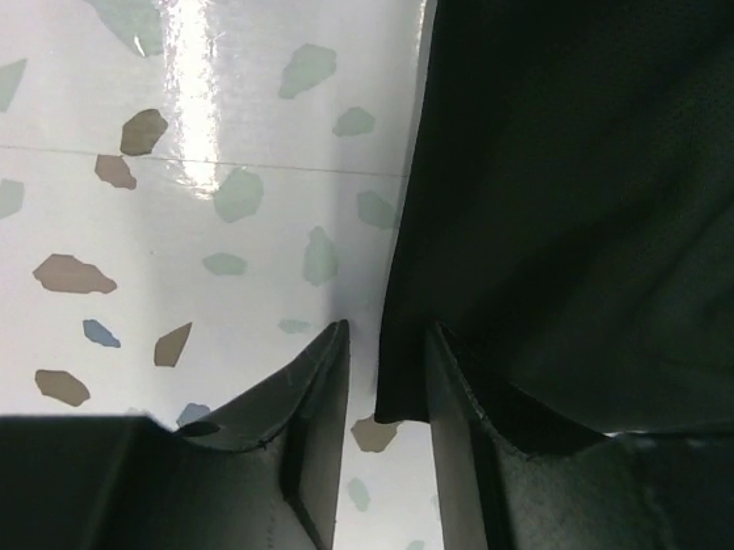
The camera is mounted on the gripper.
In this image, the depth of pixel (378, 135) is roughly 12.7 centimetres.
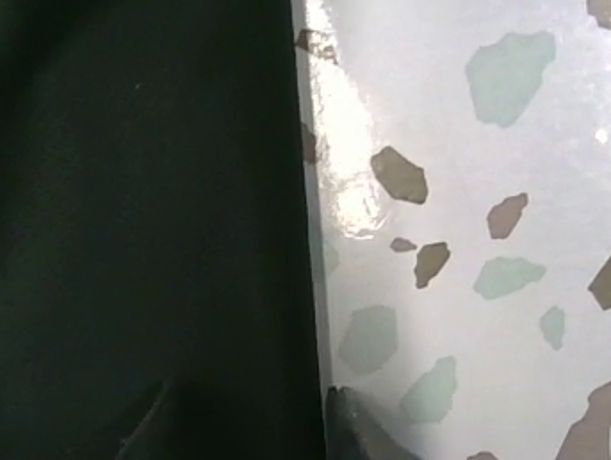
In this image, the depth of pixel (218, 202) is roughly 14.5 centimetres.
